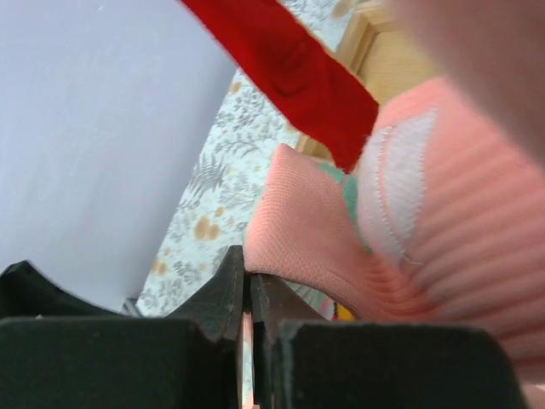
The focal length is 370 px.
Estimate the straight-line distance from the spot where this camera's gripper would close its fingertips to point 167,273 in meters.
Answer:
0.632

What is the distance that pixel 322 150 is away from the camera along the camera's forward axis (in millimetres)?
501

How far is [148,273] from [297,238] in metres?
0.781

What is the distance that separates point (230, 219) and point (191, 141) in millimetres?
268

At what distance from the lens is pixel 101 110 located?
68.7 cm

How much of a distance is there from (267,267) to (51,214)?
70.8cm

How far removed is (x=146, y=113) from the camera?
0.741m

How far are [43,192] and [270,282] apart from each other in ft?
2.317

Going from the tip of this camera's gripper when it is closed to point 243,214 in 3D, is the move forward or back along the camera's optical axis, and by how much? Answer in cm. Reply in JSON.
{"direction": "forward", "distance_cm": 47.7}

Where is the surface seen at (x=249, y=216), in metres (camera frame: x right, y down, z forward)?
(-0.038, 0.019, 0.612)

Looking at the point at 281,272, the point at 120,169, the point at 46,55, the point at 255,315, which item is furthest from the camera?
the point at 120,169

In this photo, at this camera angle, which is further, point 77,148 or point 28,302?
point 77,148

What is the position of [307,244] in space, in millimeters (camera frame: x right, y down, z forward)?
(12, 14, 128)

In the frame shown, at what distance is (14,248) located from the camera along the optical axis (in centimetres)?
65.7

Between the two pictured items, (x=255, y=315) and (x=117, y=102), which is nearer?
(x=255, y=315)

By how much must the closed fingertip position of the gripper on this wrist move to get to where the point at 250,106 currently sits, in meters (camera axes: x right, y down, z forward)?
(-0.033, -0.209, 0.559)

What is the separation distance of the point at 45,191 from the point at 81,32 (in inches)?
11.59

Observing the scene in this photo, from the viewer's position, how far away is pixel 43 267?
2.290ft

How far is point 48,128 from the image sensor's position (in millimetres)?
639

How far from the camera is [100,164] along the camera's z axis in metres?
0.714

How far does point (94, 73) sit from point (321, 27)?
0.417 metres

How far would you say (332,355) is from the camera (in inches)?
1.24

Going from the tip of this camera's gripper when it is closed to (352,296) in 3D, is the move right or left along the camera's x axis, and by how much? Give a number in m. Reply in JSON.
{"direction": "right", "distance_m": 0.035}

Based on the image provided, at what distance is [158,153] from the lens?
30.80 inches

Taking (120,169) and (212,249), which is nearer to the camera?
(212,249)

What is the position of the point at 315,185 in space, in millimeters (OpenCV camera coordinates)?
(18, -8, 154)

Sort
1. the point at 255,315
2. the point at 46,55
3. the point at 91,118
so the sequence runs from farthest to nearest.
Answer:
1. the point at 91,118
2. the point at 46,55
3. the point at 255,315
